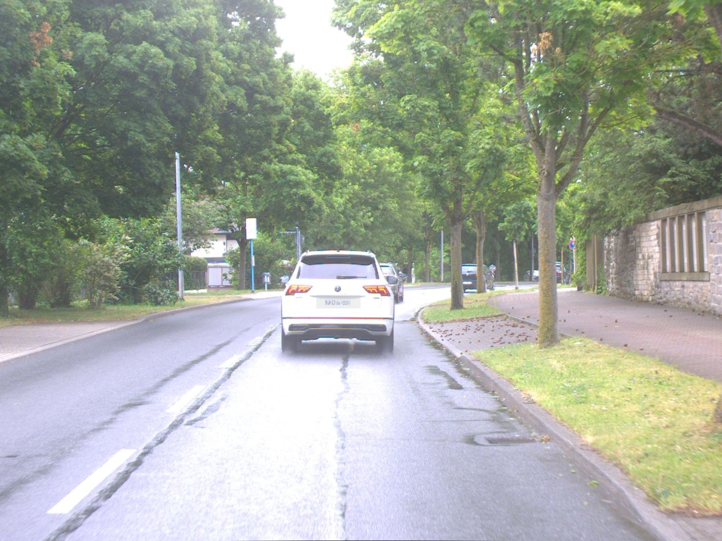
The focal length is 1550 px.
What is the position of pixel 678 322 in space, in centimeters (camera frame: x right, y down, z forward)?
(596, 96, 2903)

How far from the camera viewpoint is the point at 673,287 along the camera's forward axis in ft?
118

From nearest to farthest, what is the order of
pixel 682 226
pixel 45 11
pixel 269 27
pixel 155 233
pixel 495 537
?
pixel 495 537 < pixel 45 11 < pixel 682 226 < pixel 155 233 < pixel 269 27

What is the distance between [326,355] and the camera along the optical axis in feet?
79.0

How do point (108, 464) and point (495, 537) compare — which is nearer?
point (495, 537)

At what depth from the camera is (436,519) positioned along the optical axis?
30.1ft

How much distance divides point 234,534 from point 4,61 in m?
18.3

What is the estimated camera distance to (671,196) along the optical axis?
37.4 metres

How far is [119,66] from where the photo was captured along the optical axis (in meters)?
36.8

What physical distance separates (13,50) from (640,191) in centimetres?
1806

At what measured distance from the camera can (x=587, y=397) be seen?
15.2 metres

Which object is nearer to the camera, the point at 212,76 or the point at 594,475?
the point at 594,475

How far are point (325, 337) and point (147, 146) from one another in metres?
13.1

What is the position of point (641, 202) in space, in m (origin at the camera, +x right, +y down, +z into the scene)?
(6.87, -1.67, 37.93)

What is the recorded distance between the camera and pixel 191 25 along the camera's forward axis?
35521 millimetres

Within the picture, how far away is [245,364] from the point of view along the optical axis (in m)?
21.9

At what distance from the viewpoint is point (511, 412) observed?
15.6 metres

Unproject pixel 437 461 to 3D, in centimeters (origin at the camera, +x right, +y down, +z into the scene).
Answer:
(58, 144, 1175)

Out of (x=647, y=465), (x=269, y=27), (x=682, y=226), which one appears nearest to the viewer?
(x=647, y=465)

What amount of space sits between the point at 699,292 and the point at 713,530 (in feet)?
82.0

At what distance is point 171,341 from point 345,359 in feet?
18.7

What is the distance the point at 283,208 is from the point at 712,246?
4313cm
